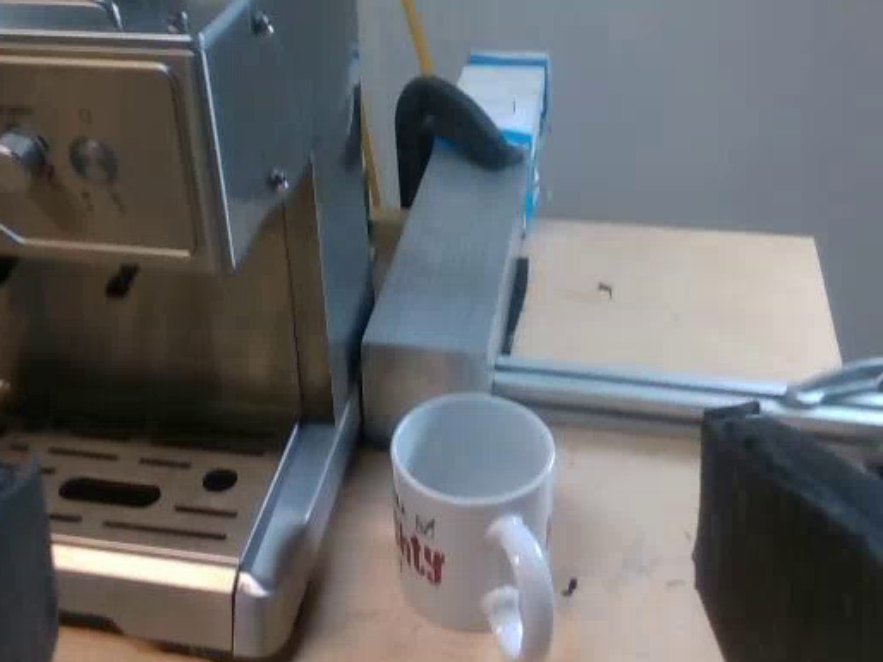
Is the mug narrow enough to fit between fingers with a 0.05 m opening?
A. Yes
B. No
B
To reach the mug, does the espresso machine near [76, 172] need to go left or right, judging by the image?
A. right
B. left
A
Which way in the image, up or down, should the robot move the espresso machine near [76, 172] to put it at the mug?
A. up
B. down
B
